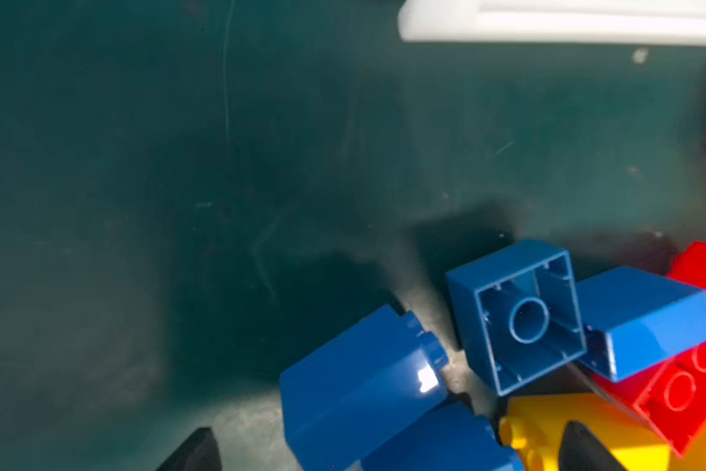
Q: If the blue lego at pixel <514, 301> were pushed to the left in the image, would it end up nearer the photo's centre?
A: Yes.
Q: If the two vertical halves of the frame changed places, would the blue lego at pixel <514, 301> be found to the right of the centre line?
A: No.
